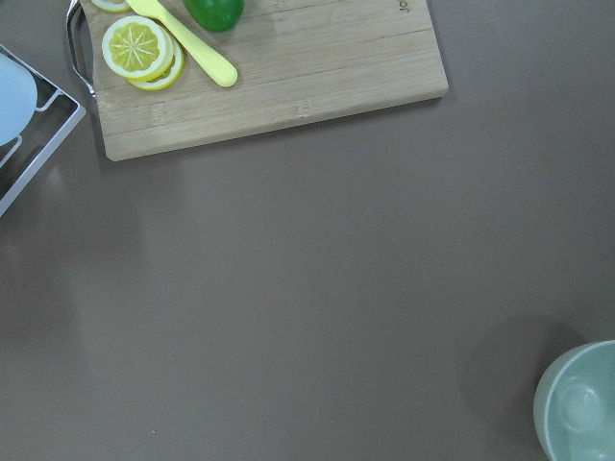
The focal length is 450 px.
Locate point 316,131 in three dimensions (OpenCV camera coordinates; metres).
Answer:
(0.008, -0.099, 0.433)

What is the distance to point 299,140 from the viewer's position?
16.97 inches

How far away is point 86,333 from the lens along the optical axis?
1.316ft

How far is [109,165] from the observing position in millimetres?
419

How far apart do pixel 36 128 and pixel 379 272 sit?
1.132ft

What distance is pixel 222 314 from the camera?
1.342ft

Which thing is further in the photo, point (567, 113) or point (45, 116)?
point (567, 113)

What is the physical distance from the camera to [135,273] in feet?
1.343

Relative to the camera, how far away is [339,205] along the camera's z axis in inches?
16.77

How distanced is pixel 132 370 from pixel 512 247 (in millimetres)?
372

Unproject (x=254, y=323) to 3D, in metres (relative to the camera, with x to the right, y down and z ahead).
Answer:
(-0.049, 0.083, 0.410)

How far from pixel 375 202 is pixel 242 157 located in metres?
0.134

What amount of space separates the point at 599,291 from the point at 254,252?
0.333m

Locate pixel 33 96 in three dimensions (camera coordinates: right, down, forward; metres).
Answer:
(-0.209, -0.104, 0.338)

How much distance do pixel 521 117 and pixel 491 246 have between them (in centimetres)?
13.4

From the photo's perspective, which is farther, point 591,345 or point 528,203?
point 528,203

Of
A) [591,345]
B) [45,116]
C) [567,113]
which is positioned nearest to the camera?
[591,345]

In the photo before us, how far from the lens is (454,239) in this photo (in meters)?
0.428

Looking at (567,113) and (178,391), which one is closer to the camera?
(178,391)

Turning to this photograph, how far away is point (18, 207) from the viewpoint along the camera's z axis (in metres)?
0.411

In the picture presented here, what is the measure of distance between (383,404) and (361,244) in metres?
0.148

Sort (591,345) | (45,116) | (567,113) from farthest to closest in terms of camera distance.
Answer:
(567,113), (45,116), (591,345)

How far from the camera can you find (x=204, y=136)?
1.347 ft
